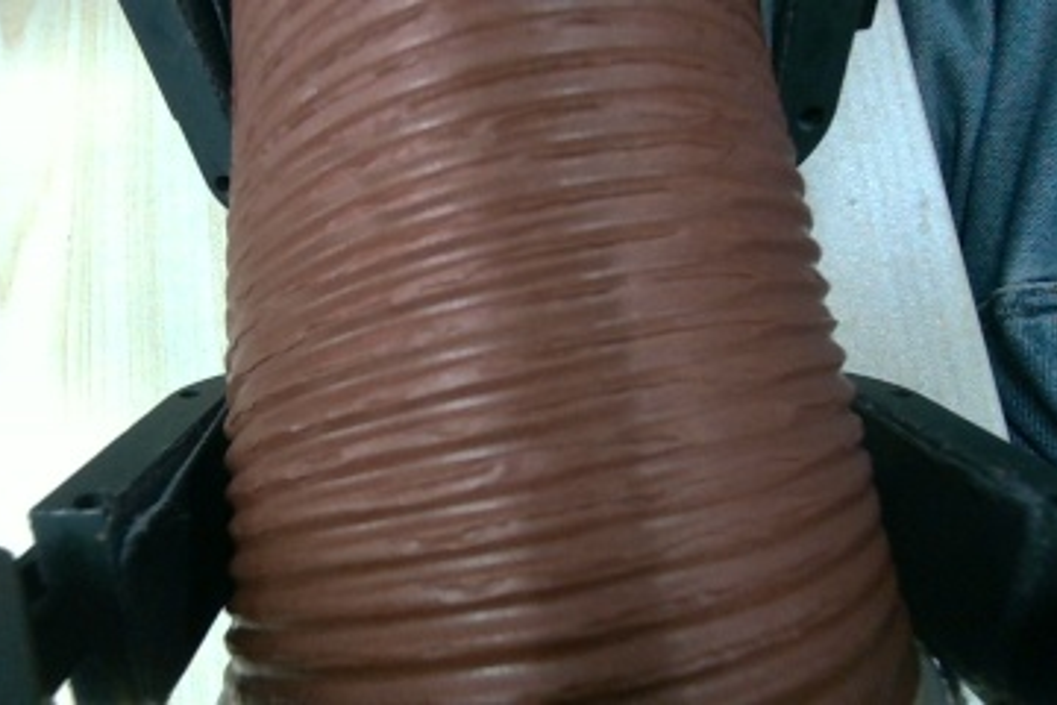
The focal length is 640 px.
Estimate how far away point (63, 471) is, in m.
0.181
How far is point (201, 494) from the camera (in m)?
0.070
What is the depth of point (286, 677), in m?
0.059
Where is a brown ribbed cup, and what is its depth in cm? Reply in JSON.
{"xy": [553, 494], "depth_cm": 5.1}
